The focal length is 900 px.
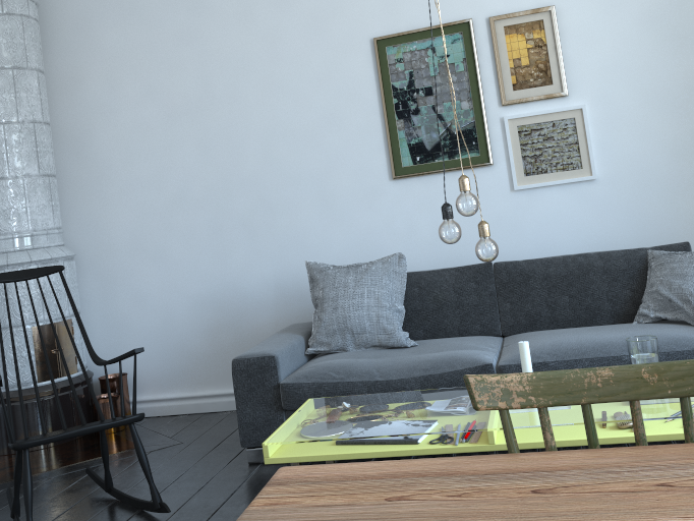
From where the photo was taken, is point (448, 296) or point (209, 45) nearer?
point (448, 296)

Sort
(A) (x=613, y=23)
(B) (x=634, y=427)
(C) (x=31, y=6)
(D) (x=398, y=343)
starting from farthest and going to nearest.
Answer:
(C) (x=31, y=6), (A) (x=613, y=23), (D) (x=398, y=343), (B) (x=634, y=427)

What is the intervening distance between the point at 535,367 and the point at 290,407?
1.07 m

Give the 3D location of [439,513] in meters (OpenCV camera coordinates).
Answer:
(0.11, 0.30, 1.13)

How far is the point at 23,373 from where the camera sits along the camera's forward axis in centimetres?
494

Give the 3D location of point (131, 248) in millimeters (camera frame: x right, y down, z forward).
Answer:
(-1312, -70, 5425)

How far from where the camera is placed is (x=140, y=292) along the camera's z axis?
17.8 feet

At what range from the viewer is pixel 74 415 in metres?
5.09

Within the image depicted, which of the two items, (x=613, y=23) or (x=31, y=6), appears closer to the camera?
(x=613, y=23)

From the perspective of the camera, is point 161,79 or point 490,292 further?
point 161,79

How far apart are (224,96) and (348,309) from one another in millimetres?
1611

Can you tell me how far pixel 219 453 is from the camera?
443cm

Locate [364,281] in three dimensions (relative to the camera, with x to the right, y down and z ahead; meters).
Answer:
(0.09, 0.10, 4.53)

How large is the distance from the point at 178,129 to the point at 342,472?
13.9 feet

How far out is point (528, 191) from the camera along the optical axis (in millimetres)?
4931

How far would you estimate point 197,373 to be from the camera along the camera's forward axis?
5402mm

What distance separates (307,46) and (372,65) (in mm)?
404

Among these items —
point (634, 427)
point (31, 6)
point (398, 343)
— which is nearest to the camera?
point (634, 427)

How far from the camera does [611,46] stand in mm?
4776

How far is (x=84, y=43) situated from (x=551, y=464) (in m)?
4.82

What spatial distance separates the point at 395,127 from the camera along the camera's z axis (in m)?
5.03

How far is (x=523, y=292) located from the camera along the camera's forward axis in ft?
15.0

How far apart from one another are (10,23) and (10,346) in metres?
1.83
